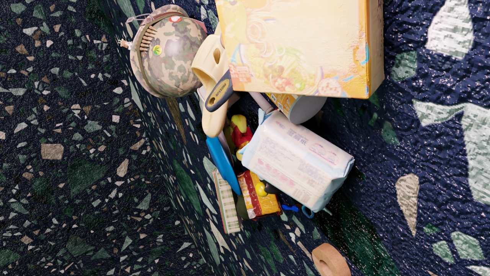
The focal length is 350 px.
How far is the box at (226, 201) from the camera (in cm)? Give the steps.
Opposite edges: (216, 168), (230, 233)
True span ≈ 20.8 cm
Span in pixels = √((230 - 216)² + (233 - 168)²) = 66 px
Distance from the camera = focal length · true span / span in pixels = 350 · 20.8 / 66 = 110.3 cm
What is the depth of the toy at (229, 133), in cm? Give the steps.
Opposite edges: (225, 120), (234, 154)
True span ≈ 9.8 cm
Span in pixels = √((234 - 225)² + (154 - 120)²) = 35 px
Distance from the camera = focal length · true span / span in pixels = 350 · 9.8 / 35 = 98.0 cm
